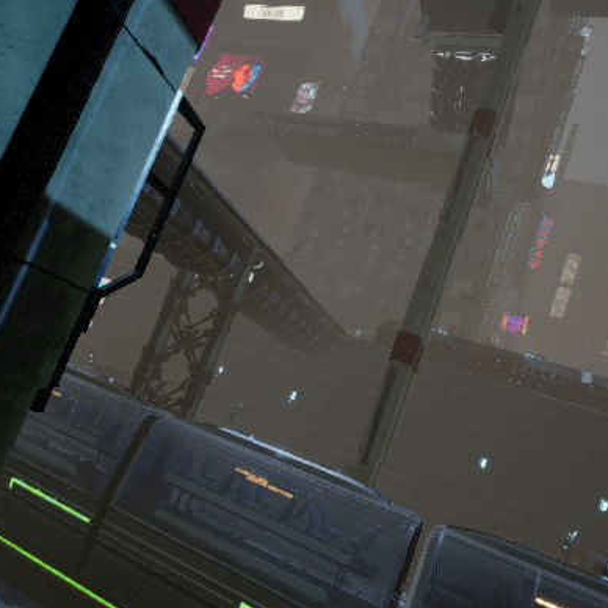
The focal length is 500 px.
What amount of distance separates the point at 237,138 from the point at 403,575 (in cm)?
3750

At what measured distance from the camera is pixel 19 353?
3959mm

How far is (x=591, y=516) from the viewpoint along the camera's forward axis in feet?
80.5

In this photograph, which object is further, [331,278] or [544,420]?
[331,278]

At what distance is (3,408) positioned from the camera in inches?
157

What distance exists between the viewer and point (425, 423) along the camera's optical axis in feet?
93.9

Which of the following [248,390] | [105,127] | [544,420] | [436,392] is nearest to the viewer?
[105,127]

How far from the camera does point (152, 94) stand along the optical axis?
15.1ft

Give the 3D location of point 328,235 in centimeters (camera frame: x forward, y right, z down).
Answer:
(4791, 238, -618)

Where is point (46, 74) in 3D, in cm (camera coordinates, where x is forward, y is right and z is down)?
(378, -182, -160)

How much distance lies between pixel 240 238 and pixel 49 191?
15.6 meters

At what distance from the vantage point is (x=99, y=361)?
3766 cm

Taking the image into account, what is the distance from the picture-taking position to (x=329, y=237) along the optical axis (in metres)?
47.9

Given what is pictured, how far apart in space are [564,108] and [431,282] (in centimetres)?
3825

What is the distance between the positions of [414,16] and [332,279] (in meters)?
28.7

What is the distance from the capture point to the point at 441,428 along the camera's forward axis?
92.6 feet

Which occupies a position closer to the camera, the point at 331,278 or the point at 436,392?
the point at 436,392

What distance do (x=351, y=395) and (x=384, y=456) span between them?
518 inches

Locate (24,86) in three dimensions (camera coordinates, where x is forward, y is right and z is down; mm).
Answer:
(3595, -1879, -1441)

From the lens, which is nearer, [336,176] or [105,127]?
[105,127]

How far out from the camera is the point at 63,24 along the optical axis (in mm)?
3754

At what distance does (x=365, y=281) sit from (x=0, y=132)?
40741mm

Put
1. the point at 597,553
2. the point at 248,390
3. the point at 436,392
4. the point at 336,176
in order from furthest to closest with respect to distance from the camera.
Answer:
the point at 336,176 → the point at 248,390 → the point at 436,392 → the point at 597,553
